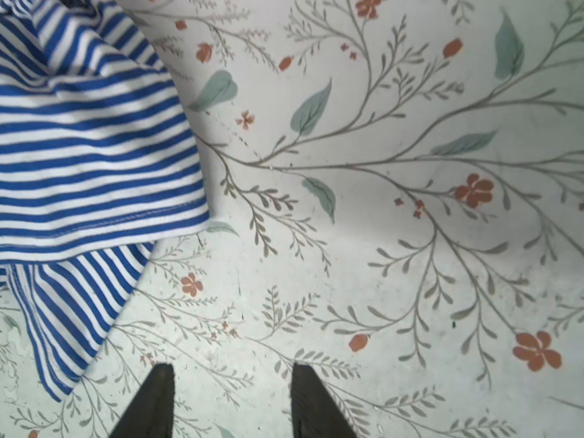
> Please report the distance between the lens and point (198, 183). (in meters)
Point (198, 183) sits about 0.186 metres away.
> What is the distance between the camera and point (510, 74), in meters?
It's about 0.179 metres away.
> Please report the distance between the lens and point (408, 398). (in meters)
Roughly 0.192 metres.
> What's the depth of point (139, 241) in this frame, in meters?
Approximately 0.189 metres.
> From where this photo was taken, how far away is point (423, 21), in meters?
Roughly 0.181 metres from the viewpoint.
